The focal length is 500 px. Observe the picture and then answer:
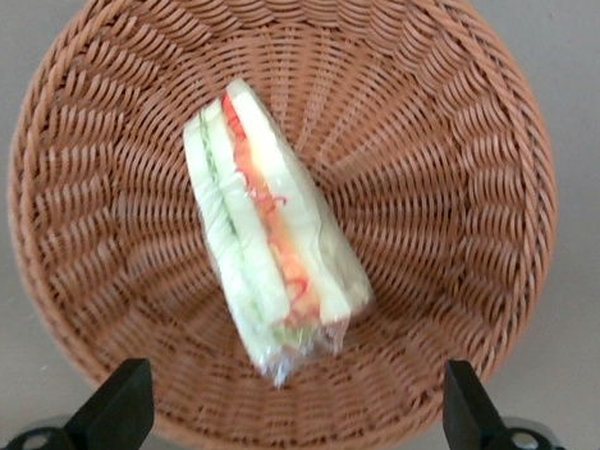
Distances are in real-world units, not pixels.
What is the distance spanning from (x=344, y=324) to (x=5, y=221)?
9.79 inches

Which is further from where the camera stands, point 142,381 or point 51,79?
point 51,79

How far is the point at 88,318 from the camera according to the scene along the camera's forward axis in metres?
0.294

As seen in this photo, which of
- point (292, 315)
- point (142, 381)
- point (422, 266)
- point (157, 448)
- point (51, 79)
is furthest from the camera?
point (157, 448)

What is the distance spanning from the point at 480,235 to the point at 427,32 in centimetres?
11.9

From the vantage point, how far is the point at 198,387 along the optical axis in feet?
1.018

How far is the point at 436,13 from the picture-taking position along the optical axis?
231 millimetres

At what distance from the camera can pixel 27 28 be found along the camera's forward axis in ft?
1.013

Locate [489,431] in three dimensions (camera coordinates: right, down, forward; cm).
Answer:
(4.3, 4.7, 11.0)

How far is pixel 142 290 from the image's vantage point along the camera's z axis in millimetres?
317

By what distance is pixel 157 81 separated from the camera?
0.943 ft

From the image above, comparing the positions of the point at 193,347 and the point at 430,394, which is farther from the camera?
the point at 193,347

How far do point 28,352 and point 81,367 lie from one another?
0.096 m

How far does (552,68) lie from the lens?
287 mm

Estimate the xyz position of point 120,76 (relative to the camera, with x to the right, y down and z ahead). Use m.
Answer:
(-0.096, -0.081, 0.273)

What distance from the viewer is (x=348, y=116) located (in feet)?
0.965

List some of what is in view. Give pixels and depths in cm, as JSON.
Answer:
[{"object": "basket", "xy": [463, 87], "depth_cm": 25.7}, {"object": "sandwich", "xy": [271, 230], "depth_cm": 21.9}]

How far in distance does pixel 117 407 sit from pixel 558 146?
28.3 centimetres
